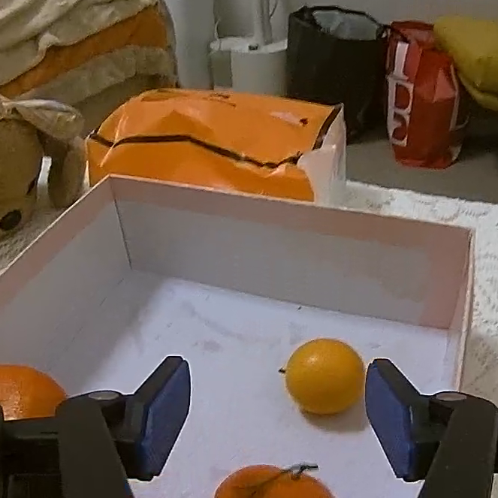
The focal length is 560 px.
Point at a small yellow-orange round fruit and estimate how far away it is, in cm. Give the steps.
Pixel: (324, 375)
Edge pixels: (316, 338), (334, 416)
Apparent size = √((334 − 316)² + (416 − 338)²) = 80 px
Physical size ≈ 3.5 cm
Depth = focal length × physical size ÷ apparent size = 560 × 3.5 ÷ 80 = 24.5 cm
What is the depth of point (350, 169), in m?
1.567
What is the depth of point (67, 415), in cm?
8.6
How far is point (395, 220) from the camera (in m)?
0.252
